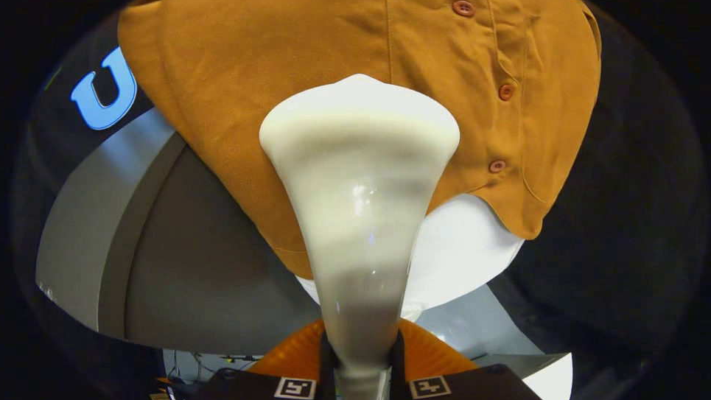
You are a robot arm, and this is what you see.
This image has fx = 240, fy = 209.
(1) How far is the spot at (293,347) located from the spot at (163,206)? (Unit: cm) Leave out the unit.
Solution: 12.4
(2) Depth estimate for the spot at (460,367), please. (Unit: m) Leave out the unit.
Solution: 0.069
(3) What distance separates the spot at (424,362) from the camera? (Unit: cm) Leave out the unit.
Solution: 7.9
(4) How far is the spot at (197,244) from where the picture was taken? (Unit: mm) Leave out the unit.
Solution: 144
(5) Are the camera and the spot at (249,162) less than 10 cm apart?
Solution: No.
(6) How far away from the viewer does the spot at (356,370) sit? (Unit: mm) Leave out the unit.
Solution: 93
